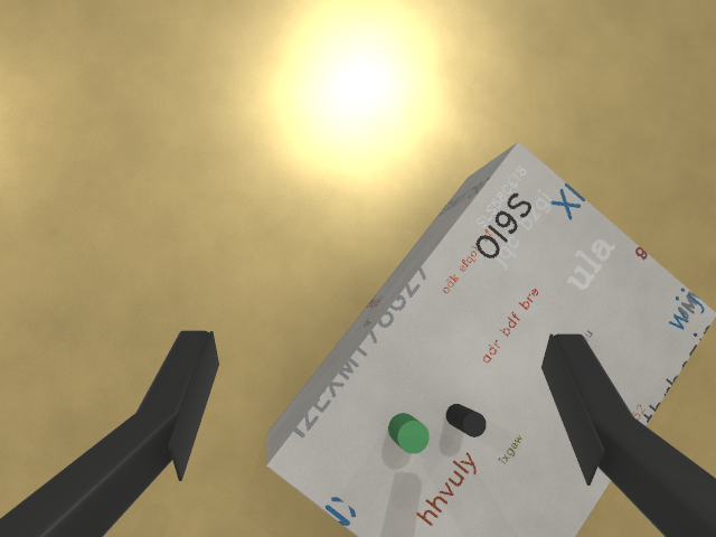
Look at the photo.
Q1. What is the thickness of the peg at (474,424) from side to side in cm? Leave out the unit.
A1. 1.0

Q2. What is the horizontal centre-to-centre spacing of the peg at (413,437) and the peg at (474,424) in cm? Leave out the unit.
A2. 2.4

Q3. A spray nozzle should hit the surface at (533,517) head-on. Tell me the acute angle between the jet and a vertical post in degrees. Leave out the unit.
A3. 0

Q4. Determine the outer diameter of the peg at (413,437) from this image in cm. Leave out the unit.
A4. 1.3

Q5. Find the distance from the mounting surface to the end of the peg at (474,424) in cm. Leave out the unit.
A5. 2.0

